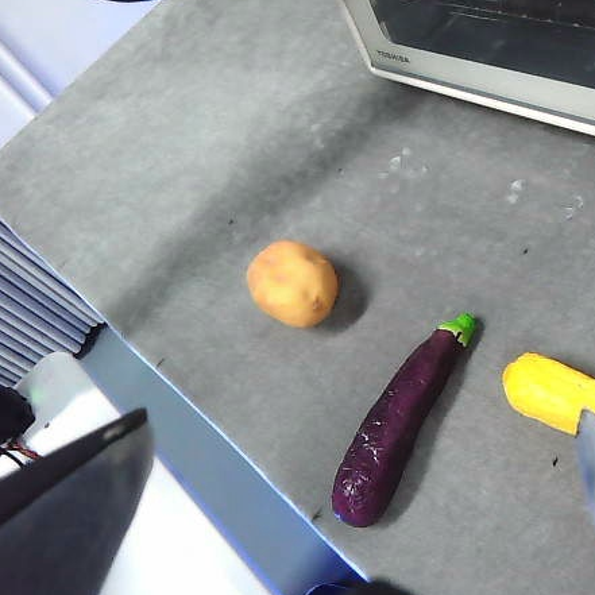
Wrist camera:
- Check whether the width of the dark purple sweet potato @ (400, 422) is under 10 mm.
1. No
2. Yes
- 1
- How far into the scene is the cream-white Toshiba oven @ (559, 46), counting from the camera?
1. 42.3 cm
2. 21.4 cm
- 1
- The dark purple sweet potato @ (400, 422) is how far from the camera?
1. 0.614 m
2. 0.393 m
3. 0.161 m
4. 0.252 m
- 2
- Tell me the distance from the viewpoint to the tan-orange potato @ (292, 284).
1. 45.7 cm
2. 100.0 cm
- 1
